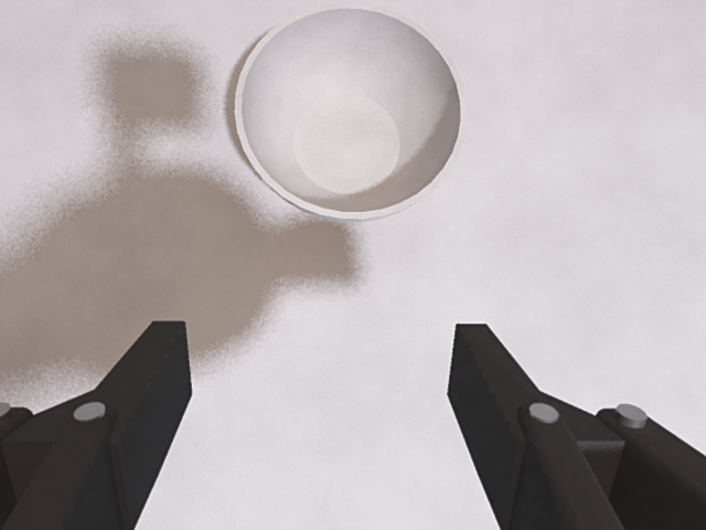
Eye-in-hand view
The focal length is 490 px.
**Question:** what depth is the point at (x=419, y=320) at
**Answer:** The depth is 24.9 cm.

**Question:** quick check: the point at (x=605, y=77) or the point at (x=94, y=276) closer to cam?
**Answer:** The point at (x=94, y=276) is closer.

**Question:** Please report the distance between the lens and the point at (x=628, y=221).
**Answer:** It's roughly 26.7 cm from the lens.

**Question:** How far away does the point at (x=673, y=269) sit from the point where this was shot?
**Answer:** Roughly 26.4 cm.

**Question:** distance camera the point at (x=329, y=329)
**Answer:** That's 24.5 cm.

**Question:** In three-dimensional space, how far apart are the point at (x=516, y=264) and the point at (x=605, y=77)?
**Answer:** Just about 12.3 cm.

**Question:** Range to the point at (x=516, y=264)?
**Answer:** Roughly 25.8 cm.

